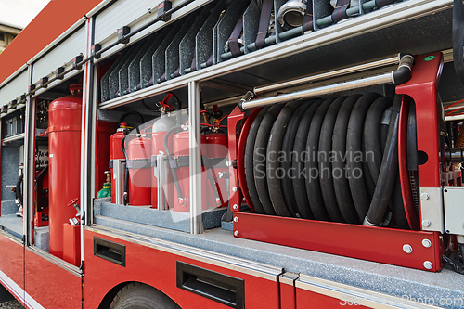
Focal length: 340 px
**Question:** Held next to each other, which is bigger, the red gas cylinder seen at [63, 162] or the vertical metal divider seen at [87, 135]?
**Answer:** vertical metal divider

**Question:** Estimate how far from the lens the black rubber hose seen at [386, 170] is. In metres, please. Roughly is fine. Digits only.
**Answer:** 1.0

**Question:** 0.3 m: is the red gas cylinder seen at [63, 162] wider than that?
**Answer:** no

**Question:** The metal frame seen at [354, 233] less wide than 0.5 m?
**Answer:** no

